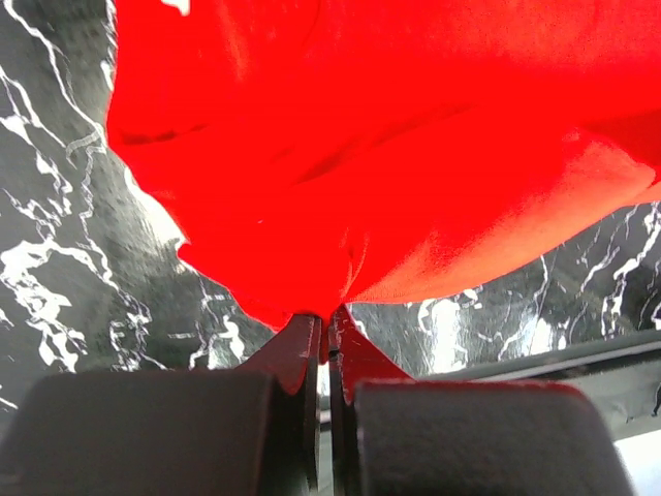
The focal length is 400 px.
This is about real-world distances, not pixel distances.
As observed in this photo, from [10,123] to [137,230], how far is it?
0.07 metres

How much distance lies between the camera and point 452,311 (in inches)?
12.03

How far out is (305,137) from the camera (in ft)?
0.69

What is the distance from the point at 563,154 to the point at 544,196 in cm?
2.4

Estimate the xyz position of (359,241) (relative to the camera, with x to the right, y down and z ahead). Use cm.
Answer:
(1.4, -0.5, 20.8)

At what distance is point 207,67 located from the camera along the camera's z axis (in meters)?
0.19

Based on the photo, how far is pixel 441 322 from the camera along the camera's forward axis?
30.9 centimetres

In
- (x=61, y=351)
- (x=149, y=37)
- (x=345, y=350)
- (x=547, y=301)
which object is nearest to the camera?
(x=345, y=350)

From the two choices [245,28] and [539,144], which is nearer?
[245,28]

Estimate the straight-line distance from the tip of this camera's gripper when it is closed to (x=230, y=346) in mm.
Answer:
151

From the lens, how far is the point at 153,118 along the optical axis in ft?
0.64

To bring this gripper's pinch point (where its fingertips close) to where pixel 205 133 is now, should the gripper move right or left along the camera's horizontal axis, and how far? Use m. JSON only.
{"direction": "left", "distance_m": 0.062}

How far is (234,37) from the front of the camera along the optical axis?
0.612 feet

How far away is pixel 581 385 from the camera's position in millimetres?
33

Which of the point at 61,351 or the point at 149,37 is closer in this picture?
the point at 149,37

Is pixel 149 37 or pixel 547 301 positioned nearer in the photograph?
pixel 149 37

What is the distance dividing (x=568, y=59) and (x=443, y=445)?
0.806ft

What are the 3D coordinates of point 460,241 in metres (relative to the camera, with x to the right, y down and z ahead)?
(0.068, -0.006, 0.215)

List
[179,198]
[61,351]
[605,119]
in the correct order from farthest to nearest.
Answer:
[61,351], [605,119], [179,198]

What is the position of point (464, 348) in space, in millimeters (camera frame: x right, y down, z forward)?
(108, 79, 329)

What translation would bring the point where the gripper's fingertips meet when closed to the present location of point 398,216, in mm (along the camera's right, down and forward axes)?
(36, -38, 60)

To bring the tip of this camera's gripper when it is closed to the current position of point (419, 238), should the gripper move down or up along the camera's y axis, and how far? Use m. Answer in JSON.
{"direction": "up", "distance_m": 0.026}

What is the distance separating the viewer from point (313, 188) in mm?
208

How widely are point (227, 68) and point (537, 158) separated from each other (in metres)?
0.17

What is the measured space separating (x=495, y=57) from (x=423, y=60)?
0.04m

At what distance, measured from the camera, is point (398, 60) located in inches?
8.14

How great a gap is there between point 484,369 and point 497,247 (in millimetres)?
167
